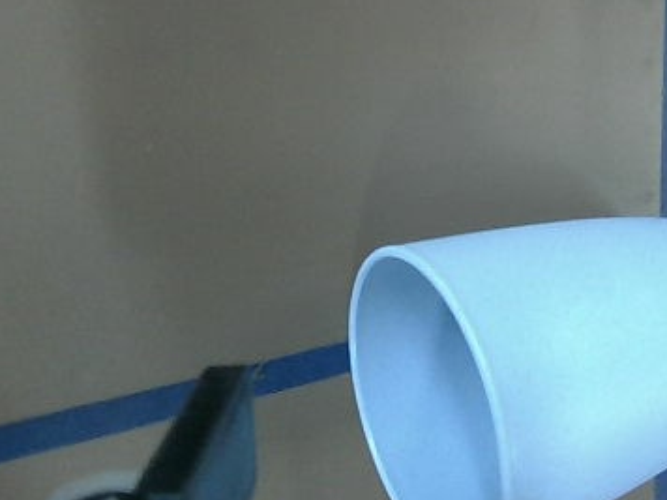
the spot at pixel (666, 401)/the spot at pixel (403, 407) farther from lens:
The spot at pixel (403, 407)
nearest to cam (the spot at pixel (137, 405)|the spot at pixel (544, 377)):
The spot at pixel (544, 377)
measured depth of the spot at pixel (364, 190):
24.0 centimetres
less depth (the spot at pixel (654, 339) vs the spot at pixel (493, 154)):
The spot at pixel (654, 339)
